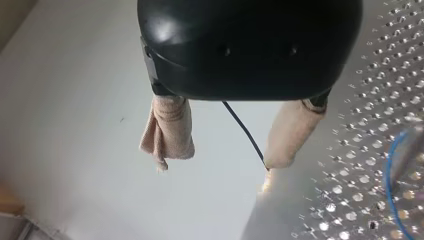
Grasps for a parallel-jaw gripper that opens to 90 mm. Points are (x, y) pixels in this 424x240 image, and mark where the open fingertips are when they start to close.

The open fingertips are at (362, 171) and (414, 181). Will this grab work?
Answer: Yes

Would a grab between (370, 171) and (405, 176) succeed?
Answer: Yes

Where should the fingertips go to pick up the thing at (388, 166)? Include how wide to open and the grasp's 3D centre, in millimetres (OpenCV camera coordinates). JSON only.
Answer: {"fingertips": [[372, 171], [403, 176]], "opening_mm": 27, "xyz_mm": [169, 44, 300]}

